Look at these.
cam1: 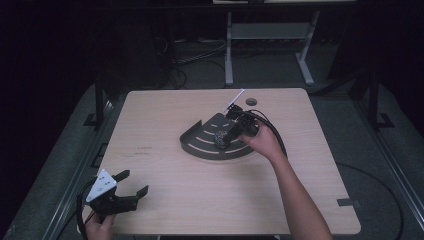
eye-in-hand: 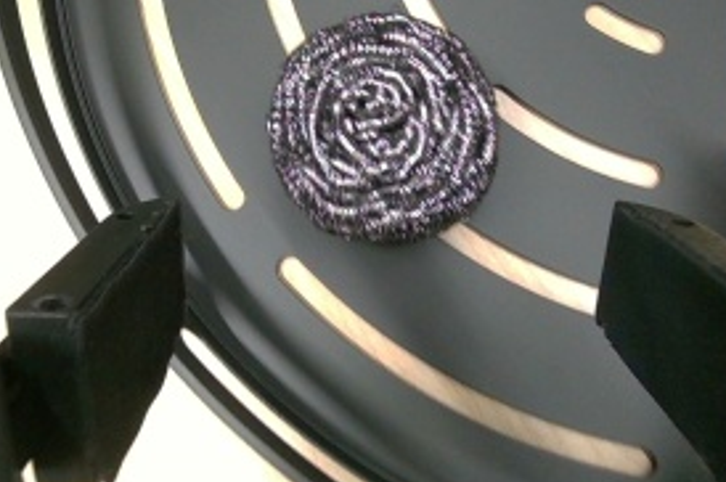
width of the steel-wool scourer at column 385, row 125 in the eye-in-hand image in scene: 2.2 inches
